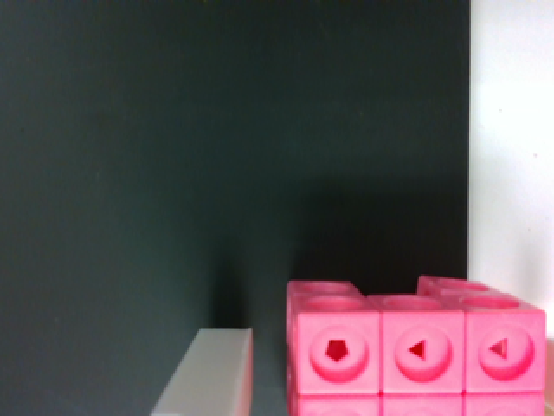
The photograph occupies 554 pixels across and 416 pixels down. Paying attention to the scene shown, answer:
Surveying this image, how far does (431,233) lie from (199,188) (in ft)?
0.237

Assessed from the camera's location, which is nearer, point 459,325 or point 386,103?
point 459,325

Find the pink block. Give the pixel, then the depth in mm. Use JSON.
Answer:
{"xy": [419, 345], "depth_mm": 126}

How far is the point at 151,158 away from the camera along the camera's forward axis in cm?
15.9

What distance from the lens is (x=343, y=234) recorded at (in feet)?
0.534

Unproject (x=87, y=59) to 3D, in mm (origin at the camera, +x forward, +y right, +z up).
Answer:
(156, -56, 43)

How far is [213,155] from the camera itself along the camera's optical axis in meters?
0.160

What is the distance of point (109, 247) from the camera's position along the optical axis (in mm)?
160

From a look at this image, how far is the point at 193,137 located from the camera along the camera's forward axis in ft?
0.522

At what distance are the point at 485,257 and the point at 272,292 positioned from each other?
0.220 ft

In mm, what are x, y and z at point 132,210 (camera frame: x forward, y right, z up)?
(160, -44, -1)

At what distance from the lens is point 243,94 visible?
15.9cm

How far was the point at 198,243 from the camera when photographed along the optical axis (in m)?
0.161

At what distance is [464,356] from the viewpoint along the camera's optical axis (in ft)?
0.415

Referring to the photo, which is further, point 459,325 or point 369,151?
point 369,151

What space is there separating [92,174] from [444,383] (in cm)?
11.2

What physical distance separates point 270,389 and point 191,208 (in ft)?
0.200
